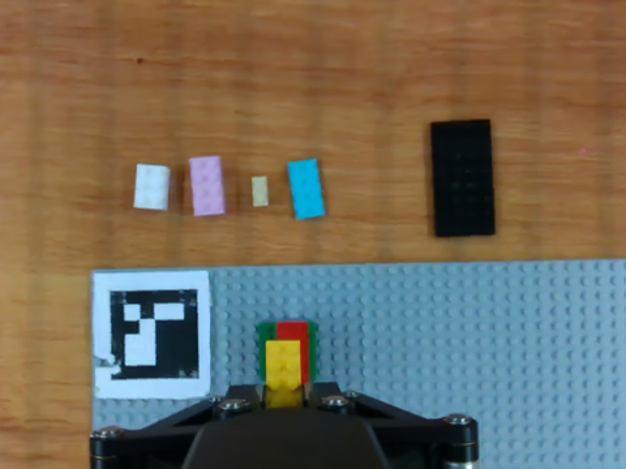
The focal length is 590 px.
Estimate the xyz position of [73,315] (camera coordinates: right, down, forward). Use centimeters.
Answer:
(-13.8, 4.7, 33.4)

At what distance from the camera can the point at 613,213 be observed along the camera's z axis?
33.2 cm

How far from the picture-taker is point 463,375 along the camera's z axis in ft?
1.079

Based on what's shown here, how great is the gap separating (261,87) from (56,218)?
140 millimetres

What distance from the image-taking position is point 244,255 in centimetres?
33.4

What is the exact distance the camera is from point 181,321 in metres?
0.331

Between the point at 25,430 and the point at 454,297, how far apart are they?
0.256 m

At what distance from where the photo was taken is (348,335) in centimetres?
33.1

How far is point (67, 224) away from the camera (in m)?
0.336

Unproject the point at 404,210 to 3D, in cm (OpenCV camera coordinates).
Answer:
(5.2, -1.4, 33.4)

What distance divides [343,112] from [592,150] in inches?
5.45

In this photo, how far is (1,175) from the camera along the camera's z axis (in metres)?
0.337

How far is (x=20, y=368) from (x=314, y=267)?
0.180m

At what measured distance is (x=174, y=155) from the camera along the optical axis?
33.6 centimetres

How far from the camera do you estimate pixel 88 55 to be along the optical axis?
1.109 ft

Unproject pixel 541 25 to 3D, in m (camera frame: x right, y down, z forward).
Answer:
(0.127, -0.116, 0.335)

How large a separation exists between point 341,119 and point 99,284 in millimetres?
167

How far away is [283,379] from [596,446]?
244 mm
